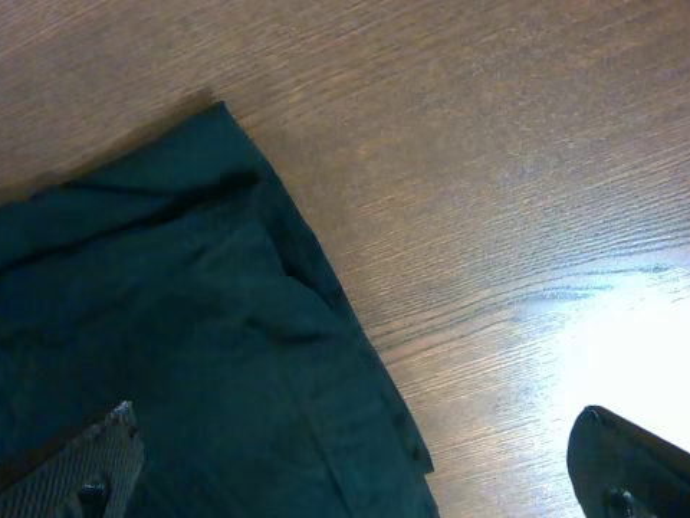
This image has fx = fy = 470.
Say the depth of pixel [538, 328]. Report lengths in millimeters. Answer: About 301 millimeters from the camera.
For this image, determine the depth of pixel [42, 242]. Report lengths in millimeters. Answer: About 318 millimeters.
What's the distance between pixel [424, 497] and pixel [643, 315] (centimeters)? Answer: Close to 19.3 centimeters.
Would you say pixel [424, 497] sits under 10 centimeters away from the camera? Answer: no
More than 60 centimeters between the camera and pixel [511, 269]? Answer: no
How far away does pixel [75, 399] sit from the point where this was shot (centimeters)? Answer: Approximately 34.3 centimeters.
